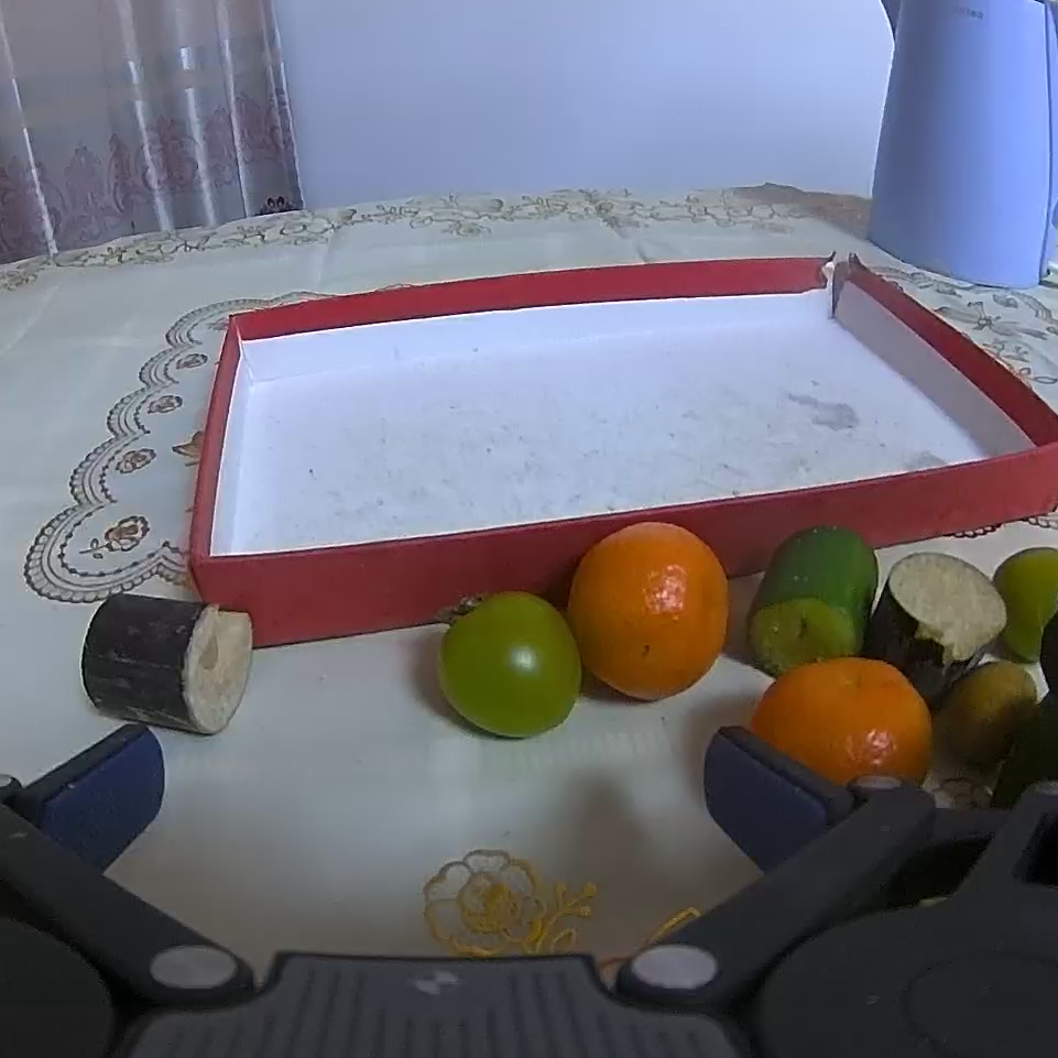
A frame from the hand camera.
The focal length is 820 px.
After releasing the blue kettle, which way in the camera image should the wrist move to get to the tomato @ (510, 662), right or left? Left.
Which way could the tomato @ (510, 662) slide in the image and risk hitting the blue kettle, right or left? Right.
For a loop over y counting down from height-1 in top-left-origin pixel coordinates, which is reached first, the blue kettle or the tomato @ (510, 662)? The tomato.
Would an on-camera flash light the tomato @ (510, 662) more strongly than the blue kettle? Yes.
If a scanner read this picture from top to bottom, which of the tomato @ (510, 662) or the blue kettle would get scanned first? The blue kettle.
